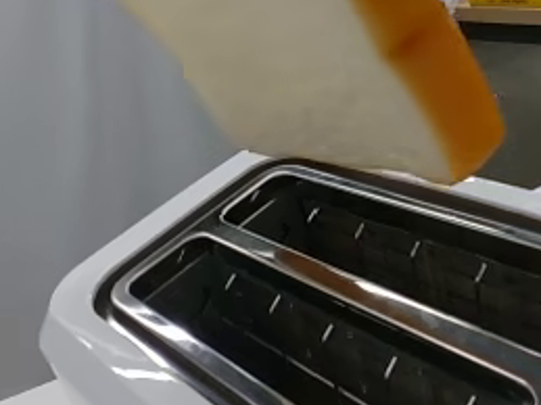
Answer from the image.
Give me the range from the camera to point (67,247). I'd say 103.4 cm.
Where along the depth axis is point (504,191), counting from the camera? 21.5 cm, roughly.
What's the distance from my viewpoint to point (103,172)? Maybe 105.2 cm.
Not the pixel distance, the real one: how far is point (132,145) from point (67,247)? Somewhere around 20.3 cm.
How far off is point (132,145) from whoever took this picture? That's 108.1 cm.
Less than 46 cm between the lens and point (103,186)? no
